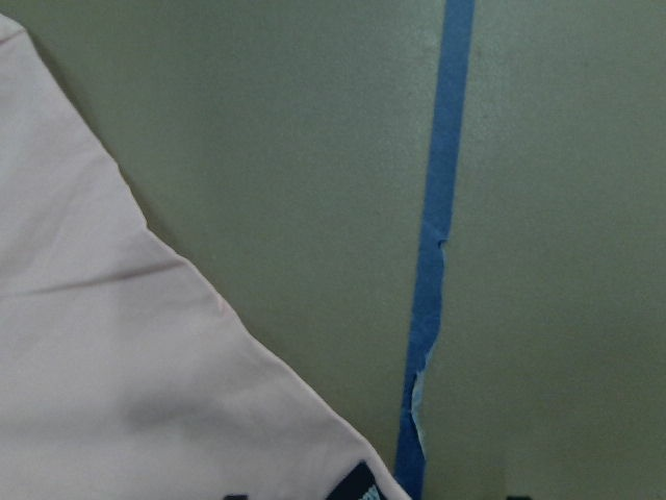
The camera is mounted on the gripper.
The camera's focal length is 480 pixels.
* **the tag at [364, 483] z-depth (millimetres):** 152
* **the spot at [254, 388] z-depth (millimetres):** 164
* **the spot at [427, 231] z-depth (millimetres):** 166
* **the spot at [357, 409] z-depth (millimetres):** 162
